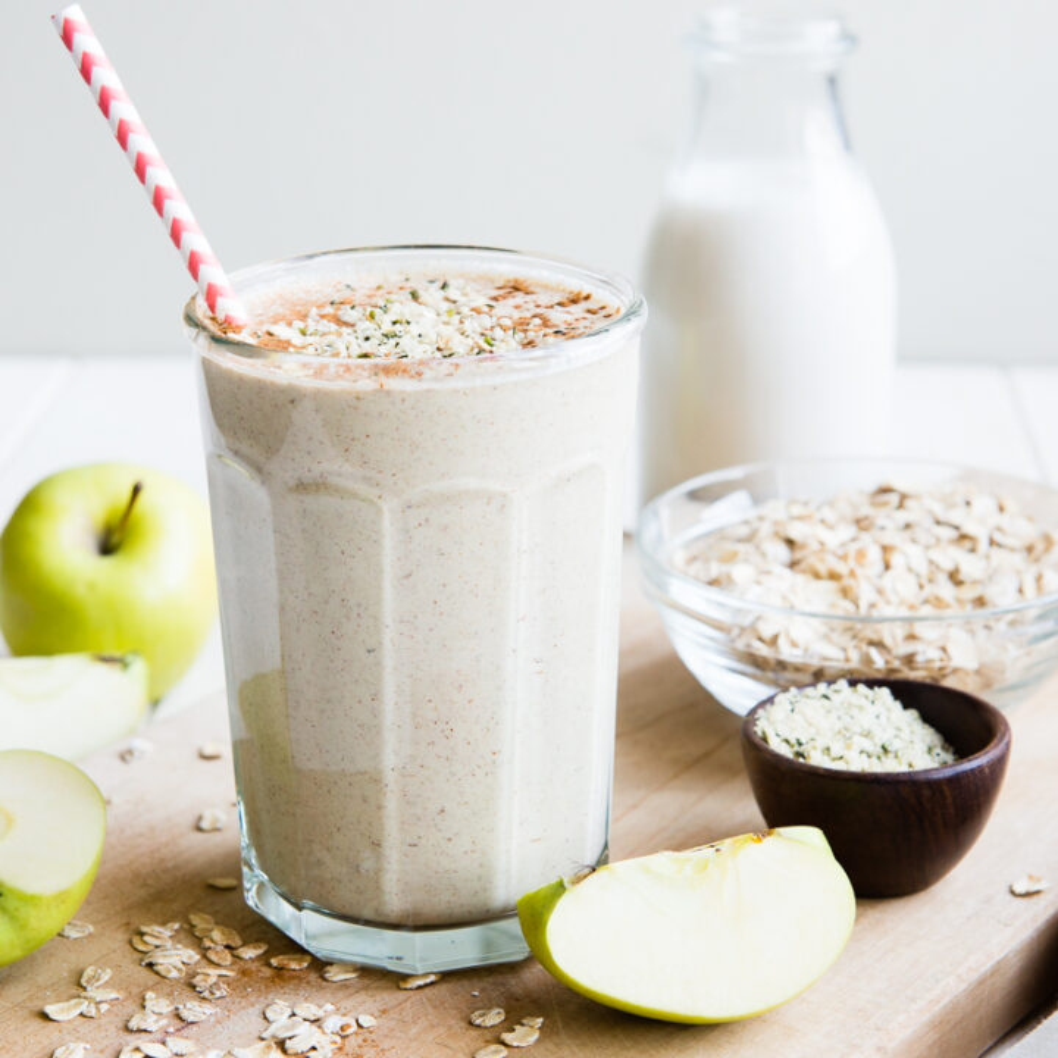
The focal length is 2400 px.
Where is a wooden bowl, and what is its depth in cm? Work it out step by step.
Pixel: (892, 803)
Endpoints: (766, 817), (1004, 773)
Size in the image = √((1004 - 766)² + (817 - 773)²) = 242 px
Physical size ≈ 5.5 cm
Depth = focal length × physical size / size in the image = 2400 × 5.5 / 242 = 54.5 cm
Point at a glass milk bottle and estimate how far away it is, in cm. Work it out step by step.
Pixel: (767, 265)
Endpoints: (754, 459), (781, 18)
Size in the image = √((781 - 754)² + (459 - 18)²) = 442 px
Physical size ≈ 14.3 cm
Depth = focal length × physical size / size in the image = 2400 × 14.3 / 442 = 77.6 cm
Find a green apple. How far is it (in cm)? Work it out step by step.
Pixel: (698, 927)
Endpoints: (531, 948), (854, 907)
Size in the image = √((854 - 531)² + (948 - 907)²) = 326 px
Physical size ≈ 6.9 cm
Depth = focal length × physical size / size in the image = 2400 × 6.9 / 326 = 50.8 cm
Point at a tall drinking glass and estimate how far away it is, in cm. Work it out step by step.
Pixel: (420, 617)
Endpoints: (415, 970), (426, 247)
Size in the image = √((426 - 415)² + (970 - 247)²) = 723 px
Physical size ≈ 15.4 cm
Depth = focal length × physical size / size in the image = 2400 × 15.4 / 723 = 51.1 cm
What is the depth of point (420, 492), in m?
0.49
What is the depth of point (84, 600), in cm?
67.9
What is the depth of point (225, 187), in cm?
107.1
